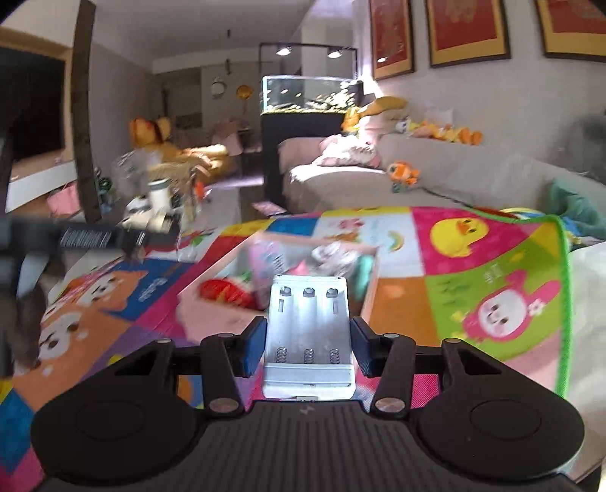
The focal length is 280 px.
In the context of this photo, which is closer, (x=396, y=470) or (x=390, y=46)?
(x=396, y=470)

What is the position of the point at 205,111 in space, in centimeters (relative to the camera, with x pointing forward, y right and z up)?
(473.1, -195.6, 281.4)

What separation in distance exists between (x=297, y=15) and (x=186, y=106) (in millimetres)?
2796

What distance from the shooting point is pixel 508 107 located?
965mm

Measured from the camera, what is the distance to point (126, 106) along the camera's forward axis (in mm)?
3173

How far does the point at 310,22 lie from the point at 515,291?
4.191 meters

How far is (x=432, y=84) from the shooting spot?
1495mm

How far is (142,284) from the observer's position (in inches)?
16.69

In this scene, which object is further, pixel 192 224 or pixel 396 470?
pixel 192 224

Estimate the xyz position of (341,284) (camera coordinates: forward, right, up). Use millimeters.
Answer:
(138, 18, -14)

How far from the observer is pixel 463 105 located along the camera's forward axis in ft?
4.196

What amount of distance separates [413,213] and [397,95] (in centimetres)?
190.8

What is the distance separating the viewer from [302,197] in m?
1.649

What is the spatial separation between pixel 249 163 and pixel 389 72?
267.1 cm

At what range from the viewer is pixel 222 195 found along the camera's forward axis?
1.479 metres

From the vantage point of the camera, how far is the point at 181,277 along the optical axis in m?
0.445

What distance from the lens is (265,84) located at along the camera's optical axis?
7.096 feet

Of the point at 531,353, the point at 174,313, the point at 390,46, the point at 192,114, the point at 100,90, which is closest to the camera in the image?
the point at 531,353

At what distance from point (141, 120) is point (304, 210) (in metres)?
1.781

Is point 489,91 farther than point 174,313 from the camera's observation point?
Yes

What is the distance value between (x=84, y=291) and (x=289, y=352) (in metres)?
0.482

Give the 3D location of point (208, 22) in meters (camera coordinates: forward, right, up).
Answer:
(3.027, -1.492, 3.587)

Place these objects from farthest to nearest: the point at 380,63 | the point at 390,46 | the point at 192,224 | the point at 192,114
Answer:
the point at 192,114
the point at 380,63
the point at 390,46
the point at 192,224
